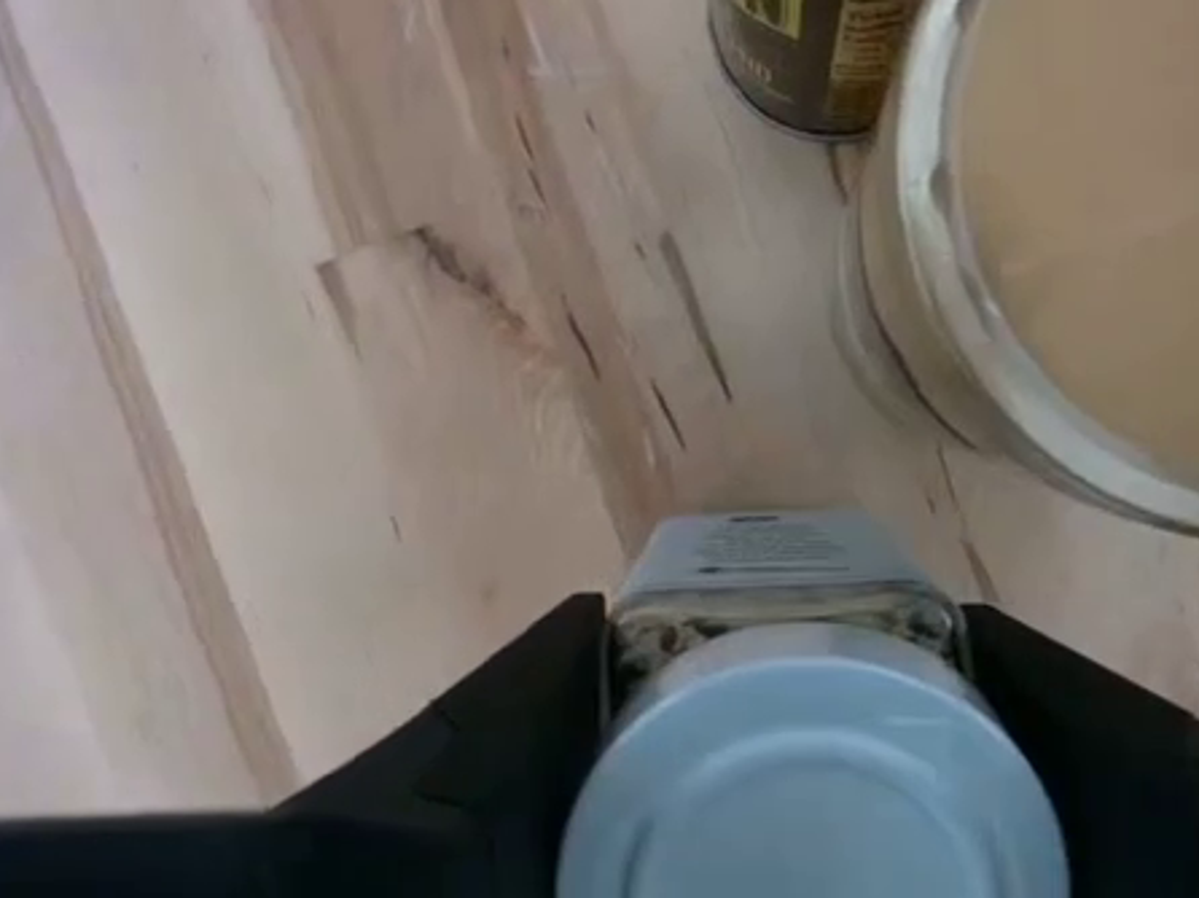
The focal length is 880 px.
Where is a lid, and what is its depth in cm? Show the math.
Pixel: (815, 824)
Edge pixels: (582, 795), (1044, 795)
Apparent size = 1044 - 582 = 462 px
Physical size ≈ 3.9 cm
Depth = focal length × physical size / apparent size = 880 × 3.9 / 462 = 7.4 cm
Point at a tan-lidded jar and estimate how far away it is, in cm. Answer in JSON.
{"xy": [947, 364], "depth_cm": 6.8}
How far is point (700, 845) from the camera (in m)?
0.07
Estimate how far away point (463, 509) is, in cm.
18.5
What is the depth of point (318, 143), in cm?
17.9
